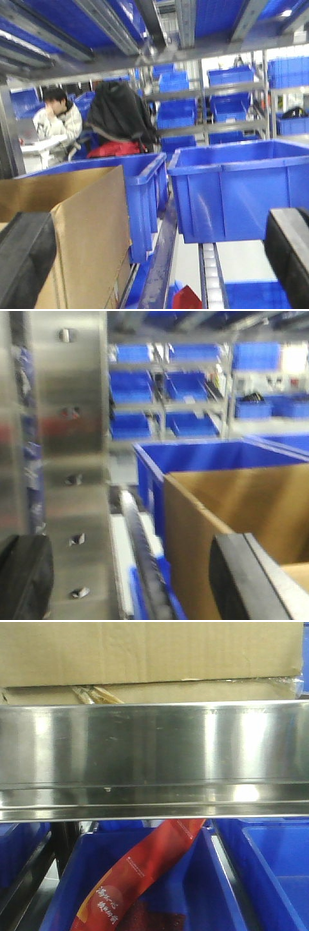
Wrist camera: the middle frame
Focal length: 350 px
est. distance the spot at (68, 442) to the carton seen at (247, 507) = 46 cm
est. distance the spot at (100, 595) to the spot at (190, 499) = 19 cm
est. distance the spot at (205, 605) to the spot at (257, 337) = 79 cm
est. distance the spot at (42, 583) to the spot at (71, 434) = 15 cm
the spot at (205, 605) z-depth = 44 cm
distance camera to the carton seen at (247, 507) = 63 cm
